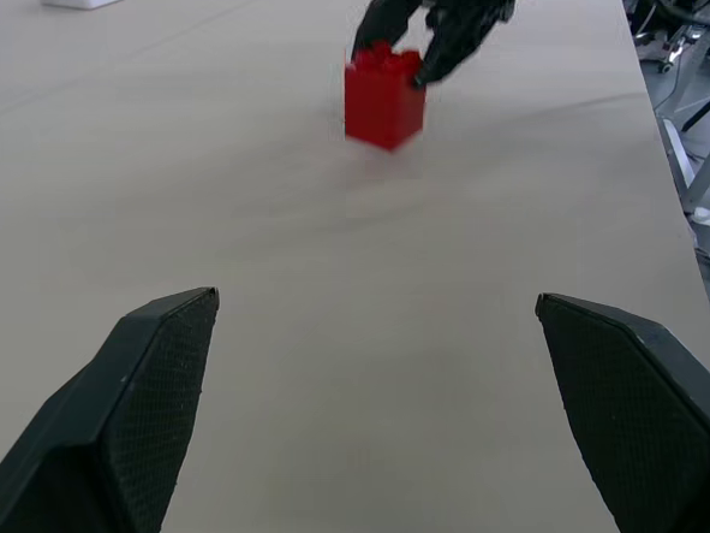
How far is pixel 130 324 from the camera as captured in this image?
0.074m

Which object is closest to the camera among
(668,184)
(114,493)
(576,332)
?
(114,493)

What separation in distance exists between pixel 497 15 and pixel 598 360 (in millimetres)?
269

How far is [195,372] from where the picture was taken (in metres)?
0.085

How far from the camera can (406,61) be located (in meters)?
0.280

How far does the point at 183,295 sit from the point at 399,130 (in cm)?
22.4

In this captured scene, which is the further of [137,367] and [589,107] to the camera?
[589,107]

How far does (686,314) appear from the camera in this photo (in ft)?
0.613

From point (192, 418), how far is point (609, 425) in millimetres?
70

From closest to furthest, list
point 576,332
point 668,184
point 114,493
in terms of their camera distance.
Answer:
point 114,493 < point 576,332 < point 668,184

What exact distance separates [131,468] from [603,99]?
1.283 feet

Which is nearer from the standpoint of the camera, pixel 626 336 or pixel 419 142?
pixel 626 336

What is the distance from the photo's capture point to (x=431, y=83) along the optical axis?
28.9 cm

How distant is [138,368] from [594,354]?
7.3 centimetres

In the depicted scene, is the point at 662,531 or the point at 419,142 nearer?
the point at 662,531

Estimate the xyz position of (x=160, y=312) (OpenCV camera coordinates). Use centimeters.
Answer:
(-3.3, 0.8, 7.8)

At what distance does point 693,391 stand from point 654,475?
1.3 cm

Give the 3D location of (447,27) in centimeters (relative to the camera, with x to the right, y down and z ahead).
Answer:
(5.4, -14.0, 27.8)

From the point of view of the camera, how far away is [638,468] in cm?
6.8

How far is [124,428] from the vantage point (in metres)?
0.061

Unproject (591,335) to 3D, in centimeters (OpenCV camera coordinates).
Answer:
(4.1, 1.2, 8.2)

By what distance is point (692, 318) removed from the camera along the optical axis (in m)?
0.185

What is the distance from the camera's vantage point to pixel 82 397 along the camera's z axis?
0.060 meters
